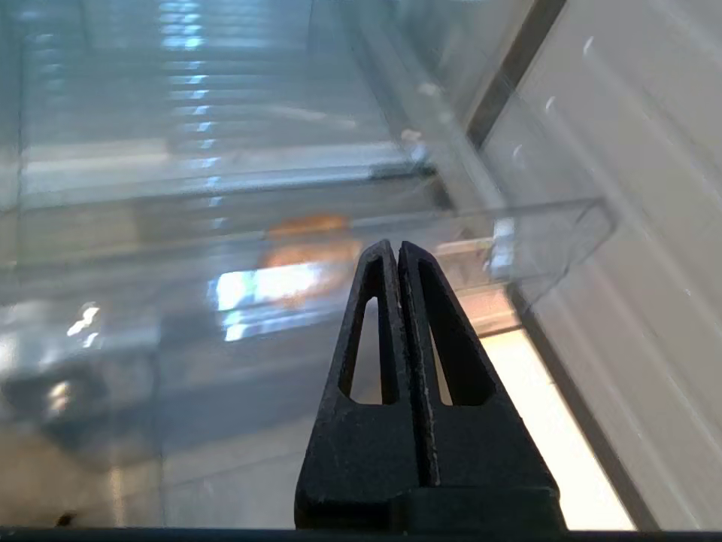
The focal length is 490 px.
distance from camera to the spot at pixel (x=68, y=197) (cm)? 45.1 centimetres
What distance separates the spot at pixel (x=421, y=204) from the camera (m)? 0.540 metres
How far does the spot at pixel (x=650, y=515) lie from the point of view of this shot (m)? 0.439 metres
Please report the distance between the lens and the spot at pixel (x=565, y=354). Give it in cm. 48.6 centimetres
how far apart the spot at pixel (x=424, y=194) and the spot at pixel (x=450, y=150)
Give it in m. 0.059 metres
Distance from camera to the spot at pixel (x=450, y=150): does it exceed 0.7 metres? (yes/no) no
